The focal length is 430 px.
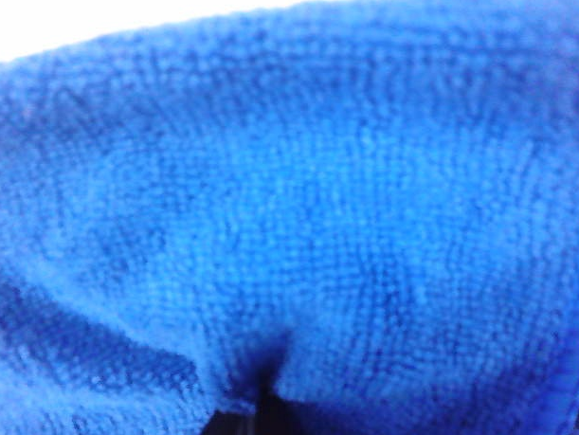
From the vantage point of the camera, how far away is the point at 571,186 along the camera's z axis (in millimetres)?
74

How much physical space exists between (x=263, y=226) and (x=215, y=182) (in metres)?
0.012

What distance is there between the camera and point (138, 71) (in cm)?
6.9

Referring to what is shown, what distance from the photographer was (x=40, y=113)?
71mm

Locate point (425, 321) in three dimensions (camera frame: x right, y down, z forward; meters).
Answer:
(0.026, 0.020, 0.082)

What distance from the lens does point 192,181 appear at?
7.8 cm

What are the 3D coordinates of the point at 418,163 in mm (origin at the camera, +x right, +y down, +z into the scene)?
(23, -9, 75)

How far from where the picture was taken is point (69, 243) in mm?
81

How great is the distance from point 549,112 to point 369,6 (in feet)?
0.112

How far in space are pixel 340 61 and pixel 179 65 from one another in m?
0.026

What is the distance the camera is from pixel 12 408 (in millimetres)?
96

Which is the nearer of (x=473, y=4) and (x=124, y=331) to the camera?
(x=473, y=4)

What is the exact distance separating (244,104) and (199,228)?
2.4cm

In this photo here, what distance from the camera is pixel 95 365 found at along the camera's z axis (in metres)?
0.090

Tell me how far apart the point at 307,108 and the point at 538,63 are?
0.037 metres

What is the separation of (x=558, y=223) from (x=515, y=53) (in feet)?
0.100

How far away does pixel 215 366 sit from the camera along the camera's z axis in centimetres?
8.5

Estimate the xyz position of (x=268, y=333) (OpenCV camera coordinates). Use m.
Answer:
(-0.004, 0.022, 0.083)

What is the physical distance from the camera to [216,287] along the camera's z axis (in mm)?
80
